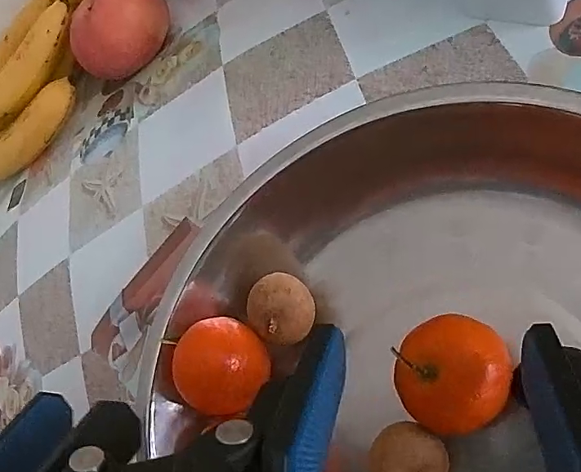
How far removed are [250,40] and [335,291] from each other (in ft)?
0.525

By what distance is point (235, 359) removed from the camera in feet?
0.557

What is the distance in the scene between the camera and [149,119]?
0.293 meters

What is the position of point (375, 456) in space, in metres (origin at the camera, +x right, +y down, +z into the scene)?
(0.023, 0.069, 0.145)

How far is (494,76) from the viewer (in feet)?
0.619

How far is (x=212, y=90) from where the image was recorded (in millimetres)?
272

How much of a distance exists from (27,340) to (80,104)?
0.178 metres

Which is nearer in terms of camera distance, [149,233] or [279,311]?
[279,311]

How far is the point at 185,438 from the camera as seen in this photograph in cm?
18.5

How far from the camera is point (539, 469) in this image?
0.440ft

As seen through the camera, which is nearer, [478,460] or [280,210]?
[478,460]

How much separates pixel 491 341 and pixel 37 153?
0.355 meters

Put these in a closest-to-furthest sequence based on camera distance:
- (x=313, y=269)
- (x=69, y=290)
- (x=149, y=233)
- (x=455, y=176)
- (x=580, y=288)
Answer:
1. (x=580, y=288)
2. (x=455, y=176)
3. (x=313, y=269)
4. (x=149, y=233)
5. (x=69, y=290)

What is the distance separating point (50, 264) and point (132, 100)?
0.117 m

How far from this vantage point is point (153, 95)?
0.301 meters

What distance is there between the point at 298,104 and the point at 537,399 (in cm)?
18.0

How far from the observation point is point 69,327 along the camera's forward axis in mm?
273

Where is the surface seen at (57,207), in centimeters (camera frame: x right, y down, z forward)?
(-16.1, -1.7, 31.6)

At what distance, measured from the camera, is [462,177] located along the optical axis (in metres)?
0.173

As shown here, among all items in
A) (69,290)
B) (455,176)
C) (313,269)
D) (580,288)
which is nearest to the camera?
(580,288)

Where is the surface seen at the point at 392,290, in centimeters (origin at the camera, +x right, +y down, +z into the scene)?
(3.7, 2.0, 18.1)

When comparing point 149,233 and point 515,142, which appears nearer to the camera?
point 515,142

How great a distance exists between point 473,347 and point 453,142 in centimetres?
7.4
